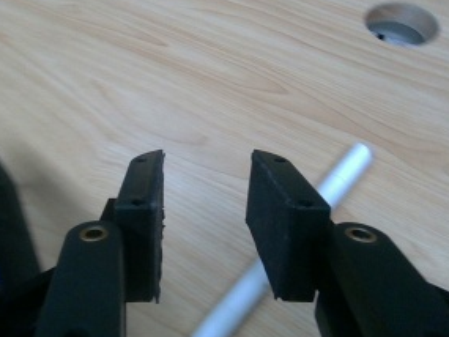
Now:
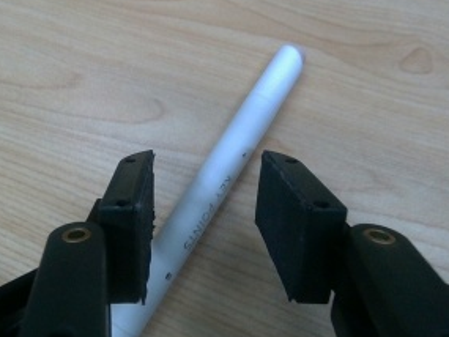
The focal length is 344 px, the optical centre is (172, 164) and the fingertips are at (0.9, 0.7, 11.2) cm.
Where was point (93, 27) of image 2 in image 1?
[219, 104]
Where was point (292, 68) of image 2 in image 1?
[363, 159]
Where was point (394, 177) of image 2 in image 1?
[430, 250]
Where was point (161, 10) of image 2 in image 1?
[269, 99]
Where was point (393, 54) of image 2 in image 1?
[441, 161]
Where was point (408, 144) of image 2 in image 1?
[444, 228]
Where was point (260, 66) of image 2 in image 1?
[339, 154]
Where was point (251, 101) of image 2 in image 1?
[329, 178]
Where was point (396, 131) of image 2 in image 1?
[435, 218]
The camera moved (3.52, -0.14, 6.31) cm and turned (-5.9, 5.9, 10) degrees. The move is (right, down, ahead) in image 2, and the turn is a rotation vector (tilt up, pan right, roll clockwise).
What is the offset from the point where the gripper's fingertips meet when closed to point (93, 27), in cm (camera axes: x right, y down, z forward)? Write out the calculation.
In image 1: (219, 104)
Lens distortion: small
Without the rotation = (219, 104) rotated by (5.9, -5.9, -10) degrees = (170, 63)
Parallax in x = 170 − 93 = 77 px
Pixels from centre = 170 − 172 = -2 px
Depth = (focal length × move right − pixels from centre × move ahead) / parallax = (344 × 3.52 − (-2) × 6.31) / 77 = (1210.88 − (-12.62)) / 77 = 1223.5 / 77 = 15.9 cm
Right of the camera = (x − centre x) × depth / focal length = (93 − 172) × 15.9 / 344 = -3.7 cm
Down from the camera = (y − centre y) × depth / focal length = (27 − 164) × 15.9 / 344 = -6.3 cm
From the fingertips = (right, down, depth) − fingertips = (-3.7, -6.3, 15.9) − (0.9, 0.7, 11.2) = (-4.6, -7.0, 4.7) cm
Would closing now pinch that exact spot? no
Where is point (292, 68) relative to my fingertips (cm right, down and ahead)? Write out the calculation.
In image 1: (363, 159)
Lens distortion: small
Without the rotation = (363, 159) rotated by (5.9, -5.9, -10) degrees = (314, 96)
Parallax in y = 96 − 68 = 28 px
Pixels from centre = 96 − 164 = -68 px
Depth = (focal length × move down − pixels from centre × move ahead) / parallax = (344 × (-0.14) − (-68) × 6.31) / 28 = (-48.16 − (-429.08)) / 28 = 380.92 / 28 = 13.6 cm
Right of the camera = (x − centre x) × depth / focal length = (292 − 172) × 13.6 / 344 = 4.7 cm
Down from the camera = (y − centre y) × depth / focal length = (68 − 164) × 13.6 / 344 = -3.8 cm
From the fingertips = (right, down, depth) − fingertips = (4.7, -3.8, 13.6) − (0.9, 0.7, 11.2) = (3.8, -4.5, 2.4) cm
Would closing now pinch that exact spot? no
